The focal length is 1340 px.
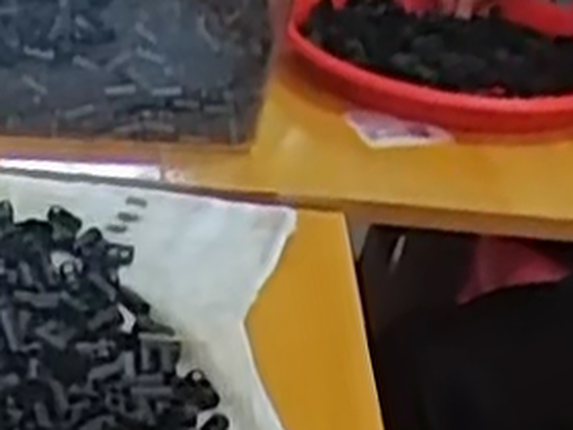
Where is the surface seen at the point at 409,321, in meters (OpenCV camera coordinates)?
(0.081, 0.071, 0.909)

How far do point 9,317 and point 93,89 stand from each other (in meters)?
0.225

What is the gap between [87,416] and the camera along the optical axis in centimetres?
52.6

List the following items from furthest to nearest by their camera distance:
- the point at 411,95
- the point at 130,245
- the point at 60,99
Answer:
the point at 411,95, the point at 60,99, the point at 130,245

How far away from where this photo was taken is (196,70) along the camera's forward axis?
77.5 cm

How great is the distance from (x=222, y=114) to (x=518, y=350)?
303mm

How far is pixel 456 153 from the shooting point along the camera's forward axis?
2.845 ft

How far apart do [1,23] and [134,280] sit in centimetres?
20.2

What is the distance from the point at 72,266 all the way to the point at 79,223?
4.8 cm

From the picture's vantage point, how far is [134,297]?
63.0 centimetres

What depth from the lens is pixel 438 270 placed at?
1.093 m

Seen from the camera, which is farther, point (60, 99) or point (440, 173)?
point (440, 173)

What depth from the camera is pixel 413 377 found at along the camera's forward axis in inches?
36.17

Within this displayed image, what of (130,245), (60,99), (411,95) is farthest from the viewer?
(411,95)

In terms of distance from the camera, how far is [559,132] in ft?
2.920

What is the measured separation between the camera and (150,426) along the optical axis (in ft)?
1.775

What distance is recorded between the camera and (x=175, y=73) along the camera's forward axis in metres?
0.770

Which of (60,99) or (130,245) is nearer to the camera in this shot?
(130,245)

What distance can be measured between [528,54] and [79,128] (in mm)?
361

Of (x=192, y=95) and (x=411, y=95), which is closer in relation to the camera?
(x=192, y=95)

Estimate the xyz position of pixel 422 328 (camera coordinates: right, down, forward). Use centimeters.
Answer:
(9.0, 7.5, 91.2)

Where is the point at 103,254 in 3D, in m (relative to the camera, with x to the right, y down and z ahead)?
(-0.091, 0.020, 0.663)
